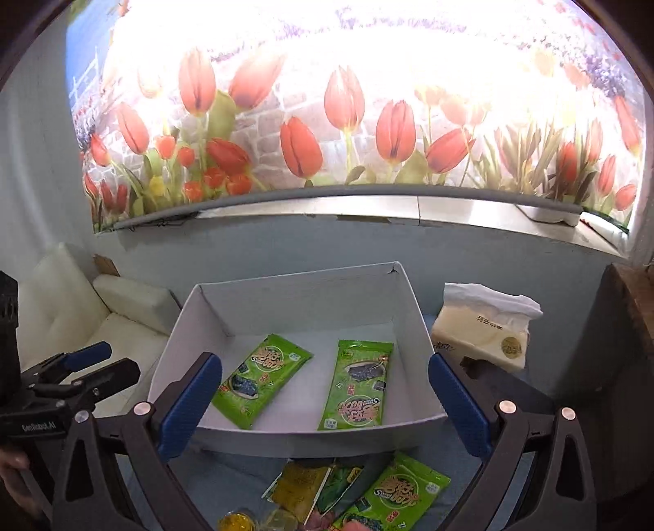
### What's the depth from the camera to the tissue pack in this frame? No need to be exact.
0.25 m

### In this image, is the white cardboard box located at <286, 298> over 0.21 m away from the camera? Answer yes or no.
Yes

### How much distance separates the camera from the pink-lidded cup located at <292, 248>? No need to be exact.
Not in the image

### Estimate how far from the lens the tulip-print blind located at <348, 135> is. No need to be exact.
0.32 m

